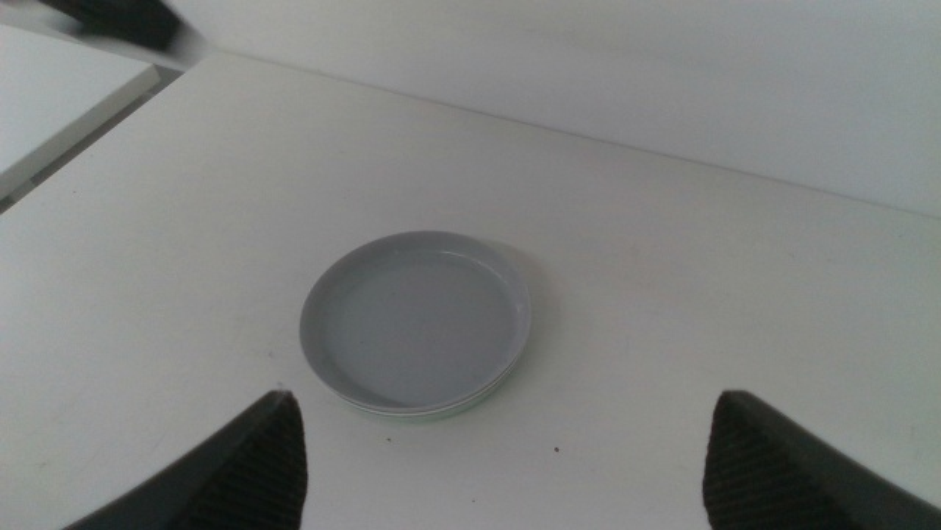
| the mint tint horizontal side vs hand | Left. |
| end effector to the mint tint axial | 12.9 inches. |
